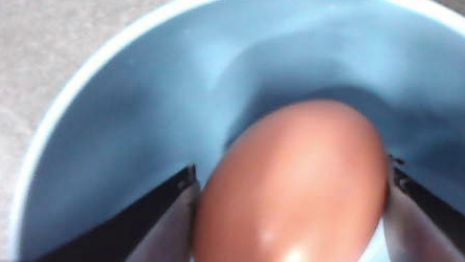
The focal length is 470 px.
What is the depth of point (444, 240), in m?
0.092
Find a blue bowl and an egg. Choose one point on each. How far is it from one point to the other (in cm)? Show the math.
Blue bowl: at (237, 49), depth ≈ 11.5 cm
Egg: at (290, 206), depth ≈ 10.5 cm
Gap in the image plane ≈ 3.8 cm
Depth gap = 11.5 - 10.5 = 1.0 cm
Distance = √(gap in the image plane² + depth gap²) = √(3.8² + 1.0²) = 3.9 cm
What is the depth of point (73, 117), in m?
0.101
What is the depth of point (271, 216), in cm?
10.4
